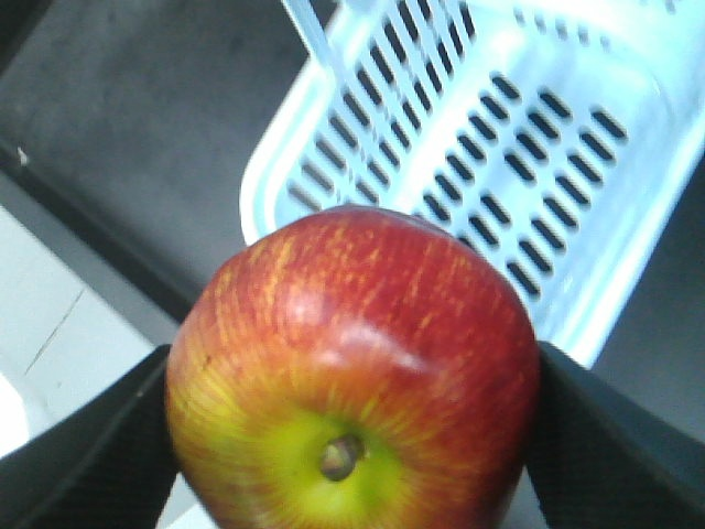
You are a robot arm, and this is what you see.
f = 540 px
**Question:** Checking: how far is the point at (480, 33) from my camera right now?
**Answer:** 0.421 m.

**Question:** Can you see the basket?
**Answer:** Yes.

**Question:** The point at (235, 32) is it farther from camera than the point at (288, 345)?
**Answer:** Yes.

